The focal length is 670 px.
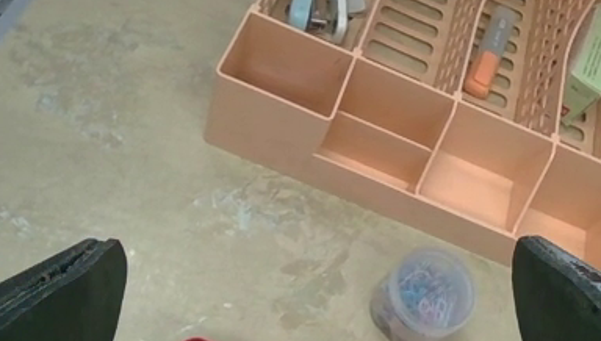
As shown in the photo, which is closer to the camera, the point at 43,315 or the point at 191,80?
the point at 43,315

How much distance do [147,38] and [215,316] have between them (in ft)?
0.779

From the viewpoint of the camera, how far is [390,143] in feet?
1.610

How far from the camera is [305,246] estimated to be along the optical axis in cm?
49.7

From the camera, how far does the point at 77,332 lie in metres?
0.126

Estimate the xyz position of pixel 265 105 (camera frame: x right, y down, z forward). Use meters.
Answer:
(-0.023, -0.045, 0.465)

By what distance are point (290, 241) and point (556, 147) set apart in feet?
0.678

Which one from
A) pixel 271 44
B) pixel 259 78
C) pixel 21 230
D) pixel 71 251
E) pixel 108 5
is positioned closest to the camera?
pixel 71 251

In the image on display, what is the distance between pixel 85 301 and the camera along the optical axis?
130mm

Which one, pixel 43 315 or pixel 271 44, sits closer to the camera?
pixel 43 315

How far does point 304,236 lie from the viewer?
1.642ft

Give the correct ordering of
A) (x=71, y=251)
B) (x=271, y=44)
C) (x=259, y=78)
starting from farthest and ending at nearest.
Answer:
1. (x=259, y=78)
2. (x=271, y=44)
3. (x=71, y=251)

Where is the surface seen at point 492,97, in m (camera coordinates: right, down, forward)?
(0.175, -0.067, 0.601)

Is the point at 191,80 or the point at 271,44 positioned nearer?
the point at 271,44

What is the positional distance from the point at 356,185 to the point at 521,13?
0.972ft

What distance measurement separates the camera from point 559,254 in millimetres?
123

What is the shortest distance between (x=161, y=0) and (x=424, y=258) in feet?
1.025

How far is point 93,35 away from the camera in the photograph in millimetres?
547

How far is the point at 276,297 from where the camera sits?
47.3cm

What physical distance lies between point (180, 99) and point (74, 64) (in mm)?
85

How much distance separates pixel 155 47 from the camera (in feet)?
1.814

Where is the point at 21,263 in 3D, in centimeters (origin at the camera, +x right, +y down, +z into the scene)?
(-17.9, 5.9, 44.9)

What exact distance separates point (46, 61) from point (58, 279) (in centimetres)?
44.6
